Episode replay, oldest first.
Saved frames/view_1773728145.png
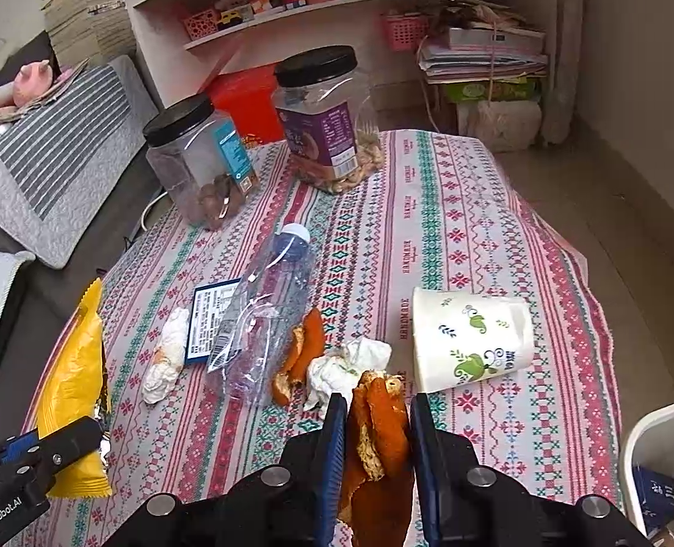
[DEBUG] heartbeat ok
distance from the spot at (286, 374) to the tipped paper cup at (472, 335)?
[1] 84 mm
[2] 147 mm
2
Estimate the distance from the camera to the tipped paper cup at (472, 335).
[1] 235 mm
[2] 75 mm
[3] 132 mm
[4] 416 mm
1
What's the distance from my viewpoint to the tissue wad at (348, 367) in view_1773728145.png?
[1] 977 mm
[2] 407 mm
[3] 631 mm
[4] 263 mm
4
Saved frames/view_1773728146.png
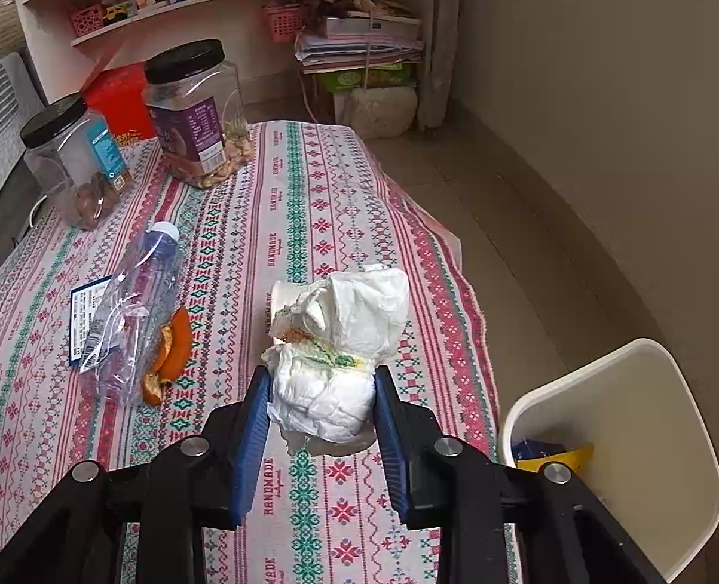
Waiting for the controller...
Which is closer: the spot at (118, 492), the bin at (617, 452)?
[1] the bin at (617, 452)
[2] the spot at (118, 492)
2
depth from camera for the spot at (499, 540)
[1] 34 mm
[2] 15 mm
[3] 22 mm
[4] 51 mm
4
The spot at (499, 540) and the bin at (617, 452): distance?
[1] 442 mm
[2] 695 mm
1
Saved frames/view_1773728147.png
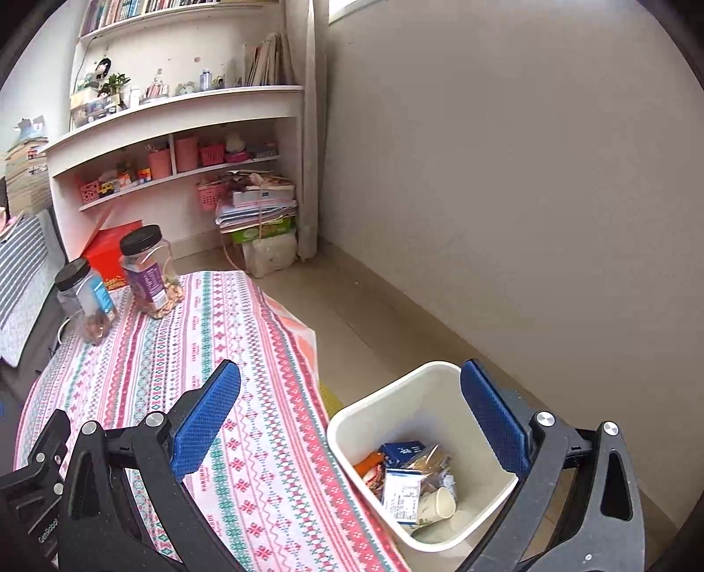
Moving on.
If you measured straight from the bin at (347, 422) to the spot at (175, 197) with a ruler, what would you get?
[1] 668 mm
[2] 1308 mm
2
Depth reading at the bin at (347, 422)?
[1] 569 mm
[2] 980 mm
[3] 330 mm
3
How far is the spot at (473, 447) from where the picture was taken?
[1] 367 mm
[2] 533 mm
1
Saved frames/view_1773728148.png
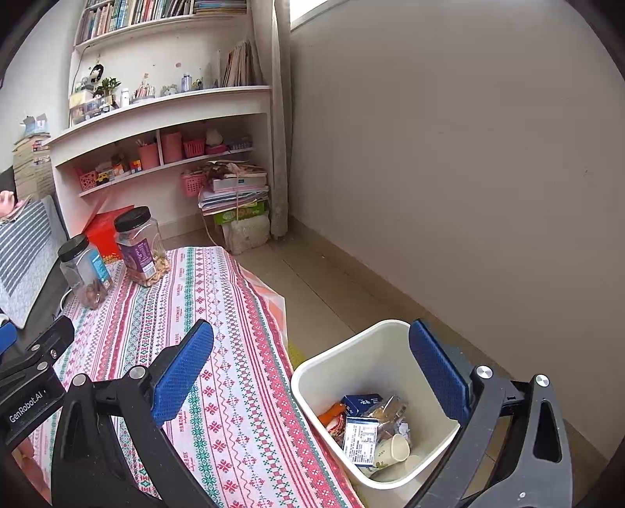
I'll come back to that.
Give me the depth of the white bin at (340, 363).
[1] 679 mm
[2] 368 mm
2
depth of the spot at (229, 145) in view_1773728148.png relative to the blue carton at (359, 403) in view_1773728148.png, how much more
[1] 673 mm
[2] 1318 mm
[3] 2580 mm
1
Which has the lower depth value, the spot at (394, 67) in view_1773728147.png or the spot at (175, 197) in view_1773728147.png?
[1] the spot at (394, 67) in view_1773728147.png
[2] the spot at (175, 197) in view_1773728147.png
1
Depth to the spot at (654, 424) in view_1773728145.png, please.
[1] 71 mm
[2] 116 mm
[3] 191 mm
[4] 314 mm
3
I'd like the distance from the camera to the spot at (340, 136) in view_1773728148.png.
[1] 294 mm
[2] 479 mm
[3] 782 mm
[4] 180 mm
3
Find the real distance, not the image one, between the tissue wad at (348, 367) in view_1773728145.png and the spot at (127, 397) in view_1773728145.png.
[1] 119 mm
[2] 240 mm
2
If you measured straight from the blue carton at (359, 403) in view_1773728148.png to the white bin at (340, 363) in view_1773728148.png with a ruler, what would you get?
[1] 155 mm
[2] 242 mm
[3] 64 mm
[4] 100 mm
1
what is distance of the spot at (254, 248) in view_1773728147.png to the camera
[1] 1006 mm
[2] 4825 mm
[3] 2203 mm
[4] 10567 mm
1
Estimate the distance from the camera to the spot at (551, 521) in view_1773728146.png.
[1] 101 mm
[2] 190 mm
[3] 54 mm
3
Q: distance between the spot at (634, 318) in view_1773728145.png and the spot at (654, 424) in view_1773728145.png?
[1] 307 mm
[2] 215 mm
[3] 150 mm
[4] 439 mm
4
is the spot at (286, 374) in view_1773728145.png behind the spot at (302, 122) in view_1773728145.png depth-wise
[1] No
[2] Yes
1
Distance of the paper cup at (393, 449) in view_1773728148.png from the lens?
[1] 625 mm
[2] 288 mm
2
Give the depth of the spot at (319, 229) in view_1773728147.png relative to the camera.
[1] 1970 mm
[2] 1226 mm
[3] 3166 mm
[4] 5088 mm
2
